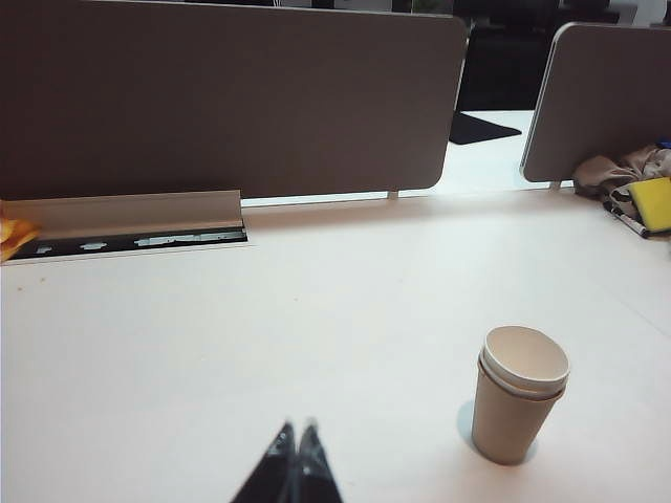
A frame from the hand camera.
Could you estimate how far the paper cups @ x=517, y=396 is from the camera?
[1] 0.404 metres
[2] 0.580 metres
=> 1
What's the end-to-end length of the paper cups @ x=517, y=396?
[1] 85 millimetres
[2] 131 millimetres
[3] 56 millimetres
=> 2
